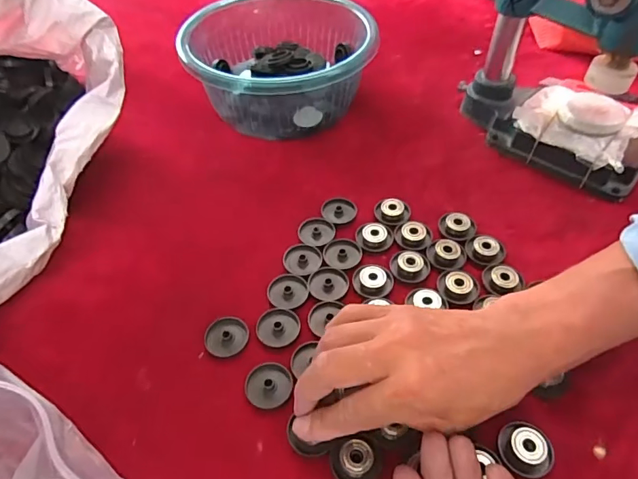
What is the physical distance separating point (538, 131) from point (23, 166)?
504mm

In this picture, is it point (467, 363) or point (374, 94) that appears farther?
point (374, 94)

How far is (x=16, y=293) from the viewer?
1.268 ft

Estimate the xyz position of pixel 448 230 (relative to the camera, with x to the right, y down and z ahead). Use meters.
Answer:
(0.119, -0.008, 0.420)

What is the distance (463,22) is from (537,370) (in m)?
0.607

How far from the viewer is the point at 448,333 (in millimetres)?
277

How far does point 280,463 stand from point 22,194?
32.7 cm

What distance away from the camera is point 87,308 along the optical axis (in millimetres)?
389

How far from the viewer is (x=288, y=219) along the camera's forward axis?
44.0 centimetres

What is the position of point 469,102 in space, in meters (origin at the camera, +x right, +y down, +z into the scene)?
(0.173, -0.158, 0.527)

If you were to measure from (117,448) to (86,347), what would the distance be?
0.090 metres

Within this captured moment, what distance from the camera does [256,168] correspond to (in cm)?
48.4

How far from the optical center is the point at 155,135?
1.732ft

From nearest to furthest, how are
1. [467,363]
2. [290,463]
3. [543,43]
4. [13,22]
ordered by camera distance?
[467,363] → [290,463] → [13,22] → [543,43]

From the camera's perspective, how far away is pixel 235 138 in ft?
1.717

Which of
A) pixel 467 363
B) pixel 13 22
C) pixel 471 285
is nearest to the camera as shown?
pixel 467 363

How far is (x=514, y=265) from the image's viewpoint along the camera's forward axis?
1.313 feet

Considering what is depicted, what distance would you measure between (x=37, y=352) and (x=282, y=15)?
50.7 cm

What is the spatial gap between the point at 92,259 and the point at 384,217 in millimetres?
268

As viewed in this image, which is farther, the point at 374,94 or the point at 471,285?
the point at 374,94

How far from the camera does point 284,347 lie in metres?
0.351

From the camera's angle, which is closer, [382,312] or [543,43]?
[382,312]

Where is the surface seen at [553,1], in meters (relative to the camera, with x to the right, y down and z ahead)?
(0.219, -0.222, 0.427)
